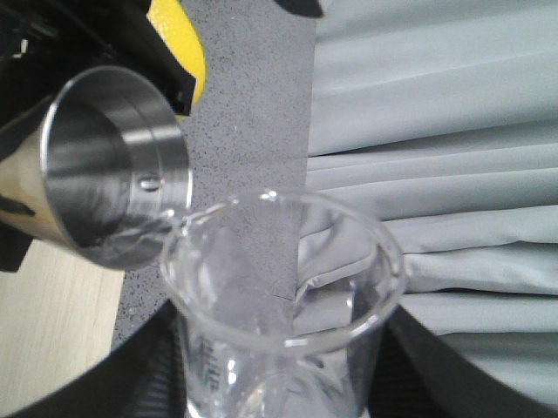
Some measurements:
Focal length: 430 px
Compared to the spot at 156,325, how much farther from the lens is the spot at 50,377?
Options: 0.123 meters | 0.049 meters | 0.078 meters
Answer: 0.123 meters
What's the depth of the spot at 476,304 in this frame?
Options: 0.458 meters | 0.860 meters
Answer: 0.458 meters
Judging by depth only, is the spot at 239,158 nearer to the viewer than the spot at 356,112?
Options: Yes | No
Answer: Yes
Give the depth of the spot at 83,131 relative to the camera.
Options: 0.108 meters | 0.184 meters | 0.063 meters
Answer: 0.108 meters
the camera and the spot at 242,163 less than 0.2 meters apart?
Options: No | Yes
Answer: No
